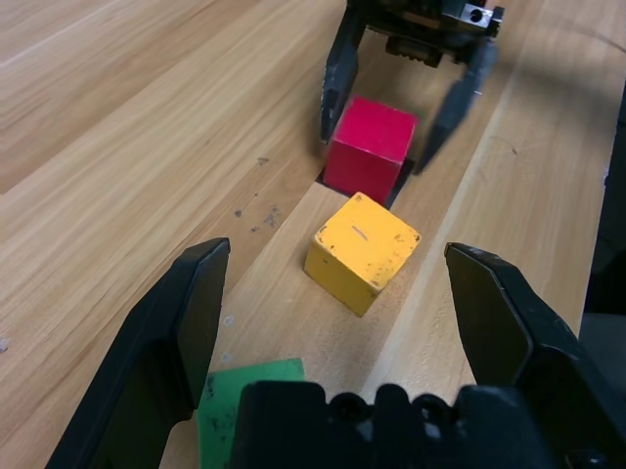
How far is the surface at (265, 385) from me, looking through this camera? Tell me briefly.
The surface at (265, 385) lies at roughly 6.4 centimeters from the camera.
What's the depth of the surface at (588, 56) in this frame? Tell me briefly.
The surface at (588, 56) is at a depth of 35.1 centimeters.
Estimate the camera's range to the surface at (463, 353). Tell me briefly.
The depth of the surface at (463, 353) is 19.5 centimeters.
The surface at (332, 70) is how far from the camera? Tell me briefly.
In this image, the depth of the surface at (332, 70) is roughly 21.4 centimeters.
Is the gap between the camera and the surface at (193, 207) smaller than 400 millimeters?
Yes.
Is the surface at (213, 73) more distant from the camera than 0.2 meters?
Yes.
